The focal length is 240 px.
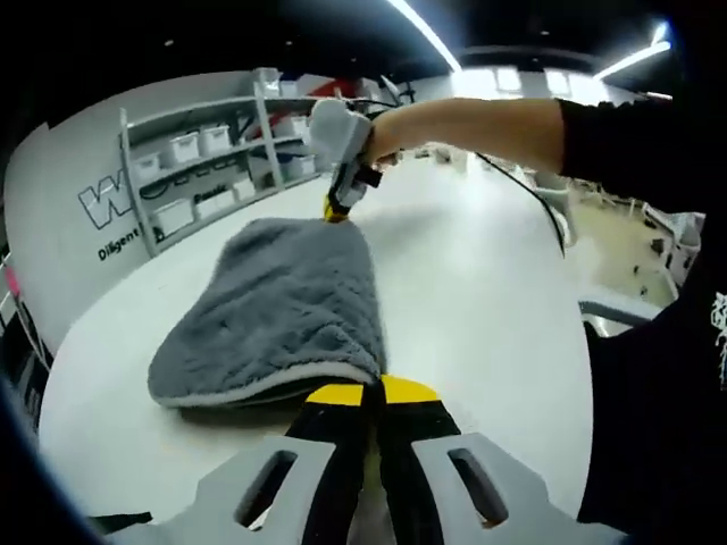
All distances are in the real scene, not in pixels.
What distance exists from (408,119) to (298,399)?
0.944 feet

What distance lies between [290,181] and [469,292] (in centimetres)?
321.5

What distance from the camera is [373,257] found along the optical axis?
10.87 inches

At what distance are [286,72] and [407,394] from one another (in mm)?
4540

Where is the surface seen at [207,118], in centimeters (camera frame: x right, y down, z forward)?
(-178.2, -170.0, 183.4)

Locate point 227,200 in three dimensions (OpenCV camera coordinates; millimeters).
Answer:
(-1491, -758, 2191)

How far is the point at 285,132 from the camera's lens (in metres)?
2.579

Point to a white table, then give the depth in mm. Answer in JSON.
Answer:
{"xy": [478, 295], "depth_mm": 179}

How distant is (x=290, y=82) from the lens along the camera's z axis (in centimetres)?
231.1

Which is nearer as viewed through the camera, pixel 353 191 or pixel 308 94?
pixel 353 191

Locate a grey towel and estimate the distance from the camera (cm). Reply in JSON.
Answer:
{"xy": [278, 312], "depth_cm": 16.1}

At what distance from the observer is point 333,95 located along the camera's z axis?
3847 mm

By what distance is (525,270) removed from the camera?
0.625 feet

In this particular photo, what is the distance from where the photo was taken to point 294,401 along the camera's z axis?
4.82 inches

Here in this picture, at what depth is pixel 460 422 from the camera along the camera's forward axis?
0.316ft

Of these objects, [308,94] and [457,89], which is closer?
[308,94]

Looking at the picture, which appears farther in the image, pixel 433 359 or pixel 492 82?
pixel 492 82

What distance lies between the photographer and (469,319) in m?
0.159

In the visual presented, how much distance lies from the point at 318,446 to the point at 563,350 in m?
0.149
